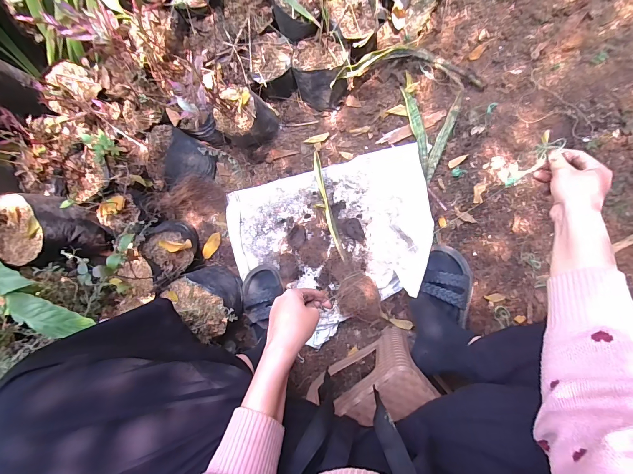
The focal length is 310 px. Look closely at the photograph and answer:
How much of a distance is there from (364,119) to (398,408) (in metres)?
0.597

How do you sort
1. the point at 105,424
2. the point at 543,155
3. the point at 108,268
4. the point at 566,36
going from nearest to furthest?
the point at 105,424 → the point at 543,155 → the point at 108,268 → the point at 566,36

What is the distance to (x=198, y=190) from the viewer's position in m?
0.732

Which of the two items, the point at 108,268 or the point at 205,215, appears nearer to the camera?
the point at 108,268

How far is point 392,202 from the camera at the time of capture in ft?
2.336

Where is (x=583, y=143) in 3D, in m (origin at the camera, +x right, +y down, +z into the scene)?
(0.505, -0.176, 0.594)

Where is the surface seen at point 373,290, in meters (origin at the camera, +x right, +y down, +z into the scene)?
(0.125, 0.117, 0.684)

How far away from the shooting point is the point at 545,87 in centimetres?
61.8

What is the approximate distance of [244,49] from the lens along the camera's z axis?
683 millimetres

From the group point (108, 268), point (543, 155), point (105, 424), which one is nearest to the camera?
point (105, 424)

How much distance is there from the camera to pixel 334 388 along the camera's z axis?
0.724 meters

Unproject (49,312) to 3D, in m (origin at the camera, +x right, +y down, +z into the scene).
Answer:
(-0.399, 0.113, 0.469)

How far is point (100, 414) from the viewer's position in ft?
0.955

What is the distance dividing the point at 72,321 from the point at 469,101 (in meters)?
0.835

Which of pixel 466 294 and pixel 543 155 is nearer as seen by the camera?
pixel 543 155

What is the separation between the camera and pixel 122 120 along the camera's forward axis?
2.282 ft

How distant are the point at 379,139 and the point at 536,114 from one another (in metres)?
0.314

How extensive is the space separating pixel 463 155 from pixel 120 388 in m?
0.718

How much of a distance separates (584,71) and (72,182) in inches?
42.13

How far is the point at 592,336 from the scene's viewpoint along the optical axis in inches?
11.68

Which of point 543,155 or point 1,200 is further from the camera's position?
point 1,200

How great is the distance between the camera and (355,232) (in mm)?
763

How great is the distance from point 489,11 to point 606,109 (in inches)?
11.59
